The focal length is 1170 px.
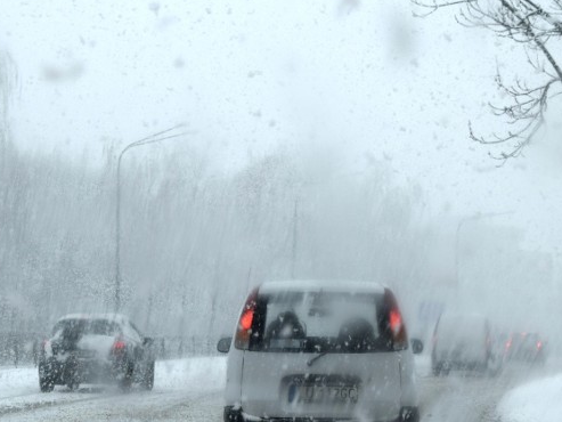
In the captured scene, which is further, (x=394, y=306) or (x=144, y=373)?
(x=144, y=373)

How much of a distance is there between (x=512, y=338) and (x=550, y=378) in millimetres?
14302

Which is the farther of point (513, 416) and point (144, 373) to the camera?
point (144, 373)

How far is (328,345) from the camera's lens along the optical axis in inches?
360

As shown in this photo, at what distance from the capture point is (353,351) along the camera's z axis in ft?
30.0

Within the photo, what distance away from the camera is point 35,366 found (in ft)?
121

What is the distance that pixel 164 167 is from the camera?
2846 inches

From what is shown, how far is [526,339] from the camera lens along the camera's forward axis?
3896 centimetres

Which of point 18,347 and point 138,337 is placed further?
point 18,347

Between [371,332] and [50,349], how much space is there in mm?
14538

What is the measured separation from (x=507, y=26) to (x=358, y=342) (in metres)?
10.2

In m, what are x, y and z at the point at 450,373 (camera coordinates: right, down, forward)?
(5.16, 4.94, 35.52)

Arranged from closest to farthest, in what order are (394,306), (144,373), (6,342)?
(394,306) < (144,373) < (6,342)

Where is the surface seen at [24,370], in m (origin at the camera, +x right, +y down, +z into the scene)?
(-7.32, 4.54, 33.07)

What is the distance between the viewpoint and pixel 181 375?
35079 mm

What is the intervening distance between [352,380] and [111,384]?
1452cm

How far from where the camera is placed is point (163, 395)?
2212 centimetres

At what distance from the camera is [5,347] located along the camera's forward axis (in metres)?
35.8

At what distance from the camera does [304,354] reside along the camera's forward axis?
9.11 meters

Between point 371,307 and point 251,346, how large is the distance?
3.35 ft

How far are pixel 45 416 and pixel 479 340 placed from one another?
18.2m

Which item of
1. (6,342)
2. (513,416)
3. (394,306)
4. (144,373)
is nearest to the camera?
(394,306)

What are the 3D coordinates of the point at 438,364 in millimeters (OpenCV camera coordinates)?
(4319, 4213, 32104)
